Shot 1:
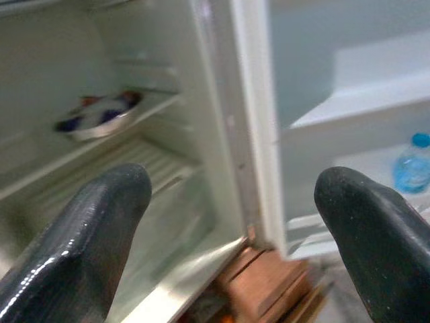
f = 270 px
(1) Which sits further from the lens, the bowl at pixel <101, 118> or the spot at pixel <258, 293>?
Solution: spot at pixel <258, 293>
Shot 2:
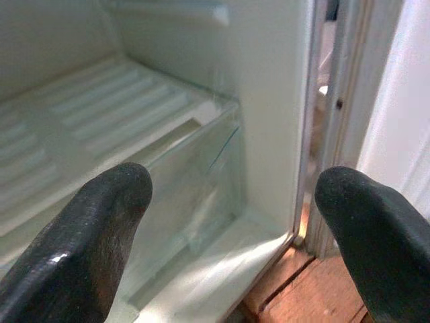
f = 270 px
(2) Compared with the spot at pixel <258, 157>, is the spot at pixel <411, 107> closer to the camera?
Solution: yes
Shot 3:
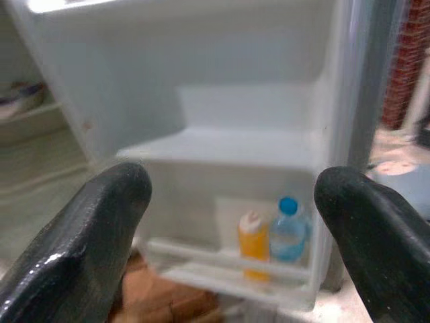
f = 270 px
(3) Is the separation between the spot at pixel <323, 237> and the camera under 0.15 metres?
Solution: no
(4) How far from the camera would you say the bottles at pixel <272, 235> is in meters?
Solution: 0.461
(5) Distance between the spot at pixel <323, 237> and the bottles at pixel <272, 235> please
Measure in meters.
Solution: 0.097
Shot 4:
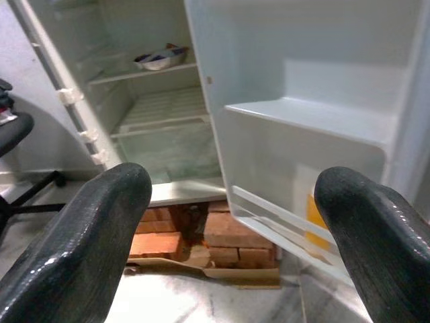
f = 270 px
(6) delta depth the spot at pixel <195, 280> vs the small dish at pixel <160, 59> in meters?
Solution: 0.200
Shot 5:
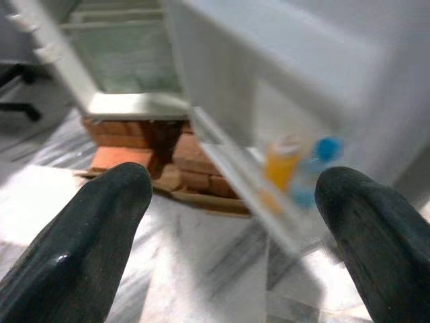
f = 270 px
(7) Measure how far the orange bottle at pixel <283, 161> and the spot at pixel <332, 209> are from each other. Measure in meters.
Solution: 0.351
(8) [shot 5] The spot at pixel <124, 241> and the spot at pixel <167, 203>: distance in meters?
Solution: 0.842
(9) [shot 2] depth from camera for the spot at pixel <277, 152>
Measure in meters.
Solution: 0.344
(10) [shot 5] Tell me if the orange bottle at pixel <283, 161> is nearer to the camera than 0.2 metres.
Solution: no
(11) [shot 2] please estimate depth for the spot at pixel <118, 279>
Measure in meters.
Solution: 0.078
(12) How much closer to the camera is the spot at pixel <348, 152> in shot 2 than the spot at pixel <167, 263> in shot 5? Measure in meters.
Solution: 0.521
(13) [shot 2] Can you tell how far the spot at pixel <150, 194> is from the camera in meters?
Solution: 0.102
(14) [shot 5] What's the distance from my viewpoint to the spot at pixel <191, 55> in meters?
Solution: 0.435
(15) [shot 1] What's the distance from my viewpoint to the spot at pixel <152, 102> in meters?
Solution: 0.548
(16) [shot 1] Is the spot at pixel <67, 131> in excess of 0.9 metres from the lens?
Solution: no
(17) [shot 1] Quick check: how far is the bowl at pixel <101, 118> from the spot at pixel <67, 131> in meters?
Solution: 0.057
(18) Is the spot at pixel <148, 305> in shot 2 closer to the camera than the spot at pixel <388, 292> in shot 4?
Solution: no
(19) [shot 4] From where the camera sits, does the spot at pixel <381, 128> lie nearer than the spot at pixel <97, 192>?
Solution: no
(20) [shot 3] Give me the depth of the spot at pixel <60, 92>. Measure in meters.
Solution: 0.342
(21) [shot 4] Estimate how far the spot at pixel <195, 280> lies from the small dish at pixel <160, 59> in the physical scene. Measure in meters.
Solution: 0.713
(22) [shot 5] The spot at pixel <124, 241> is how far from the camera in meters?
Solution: 0.080
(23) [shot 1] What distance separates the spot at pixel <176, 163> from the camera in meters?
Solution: 0.647
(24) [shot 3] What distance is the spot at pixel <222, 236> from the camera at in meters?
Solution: 0.545
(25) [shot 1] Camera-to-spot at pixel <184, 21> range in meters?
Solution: 0.438
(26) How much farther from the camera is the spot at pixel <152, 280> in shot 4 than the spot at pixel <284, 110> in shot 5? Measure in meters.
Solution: 0.519
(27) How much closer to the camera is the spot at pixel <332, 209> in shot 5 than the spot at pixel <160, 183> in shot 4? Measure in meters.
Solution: 0.868
